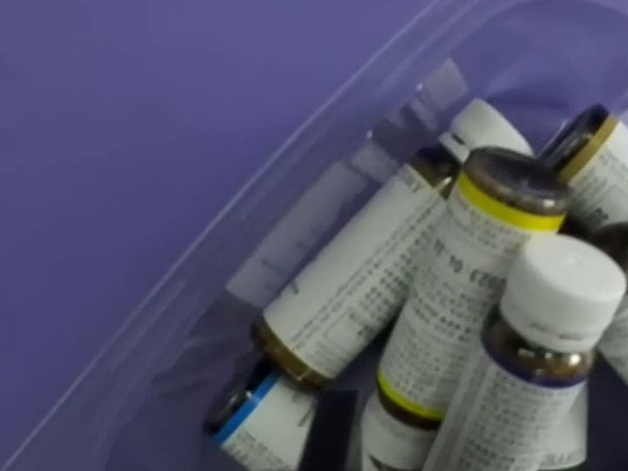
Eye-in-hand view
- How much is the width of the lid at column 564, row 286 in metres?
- 0.021 meters
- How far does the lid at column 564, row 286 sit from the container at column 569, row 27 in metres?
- 0.084 meters
